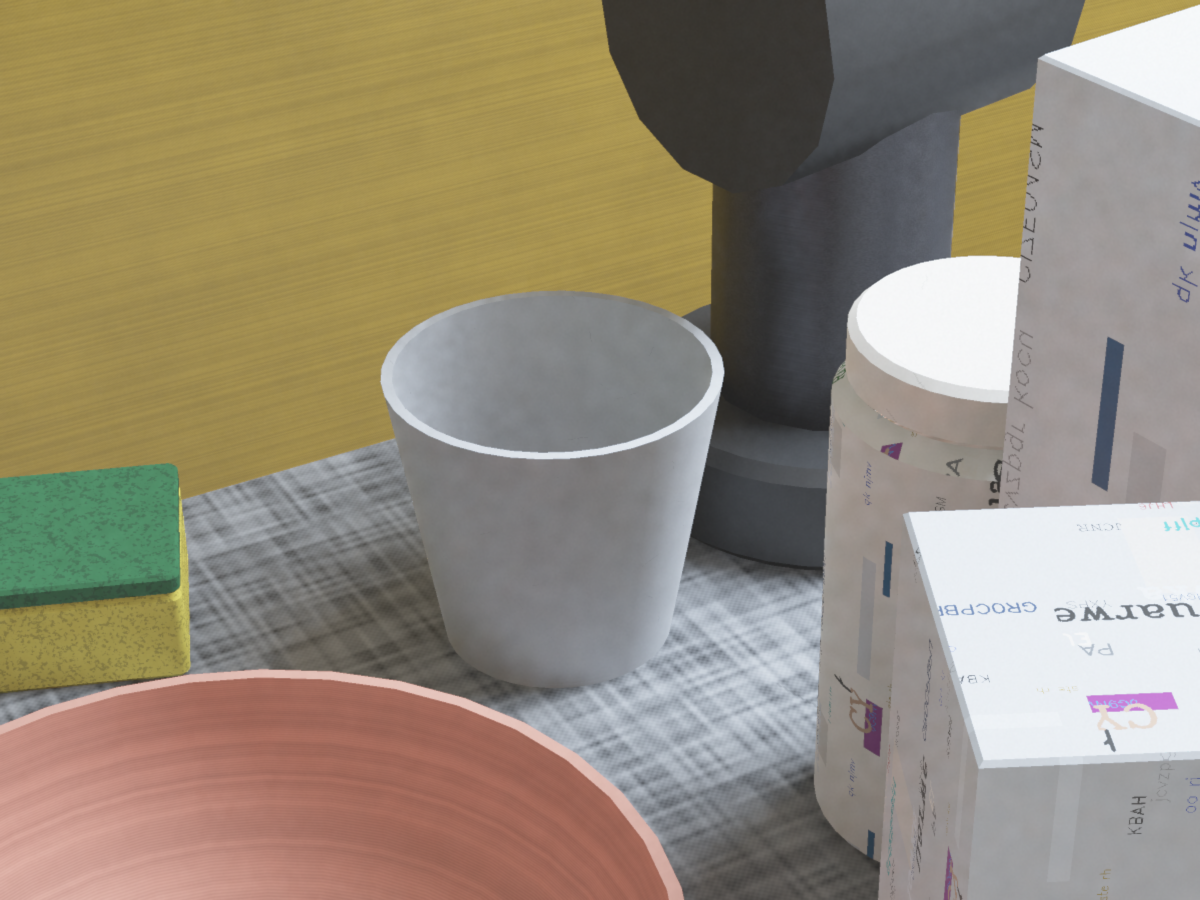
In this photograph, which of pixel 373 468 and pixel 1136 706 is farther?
pixel 373 468

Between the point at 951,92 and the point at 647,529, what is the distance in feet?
0.482

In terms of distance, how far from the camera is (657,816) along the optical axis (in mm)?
618

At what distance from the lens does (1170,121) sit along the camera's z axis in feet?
1.400

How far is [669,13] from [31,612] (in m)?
0.237

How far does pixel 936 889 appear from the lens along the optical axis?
0.372 metres

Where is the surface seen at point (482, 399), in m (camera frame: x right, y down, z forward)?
(-0.034, -0.014, 0.692)

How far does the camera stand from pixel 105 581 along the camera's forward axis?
65.1 centimetres

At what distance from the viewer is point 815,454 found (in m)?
0.702

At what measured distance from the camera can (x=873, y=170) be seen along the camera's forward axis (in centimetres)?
67.1

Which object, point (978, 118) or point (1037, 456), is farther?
point (978, 118)

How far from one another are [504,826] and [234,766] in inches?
2.61

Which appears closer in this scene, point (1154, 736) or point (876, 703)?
point (1154, 736)

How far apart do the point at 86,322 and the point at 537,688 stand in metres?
0.369

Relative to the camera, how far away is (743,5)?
63.8 centimetres

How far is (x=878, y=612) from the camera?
22.00 inches

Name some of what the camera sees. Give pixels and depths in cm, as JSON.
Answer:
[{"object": "cup", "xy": [558, 523], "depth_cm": 62.6}]

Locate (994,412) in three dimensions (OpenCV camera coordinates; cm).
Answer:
(8.5, -0.8, 52.2)
